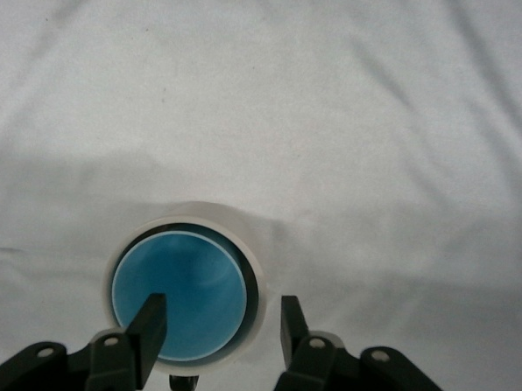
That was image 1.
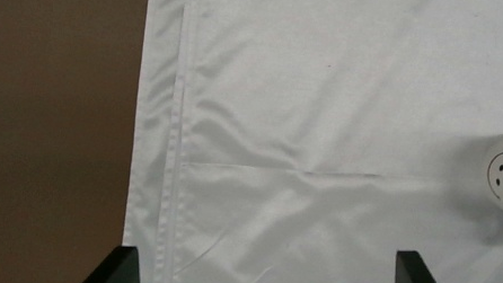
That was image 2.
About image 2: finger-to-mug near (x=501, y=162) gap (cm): 35.3
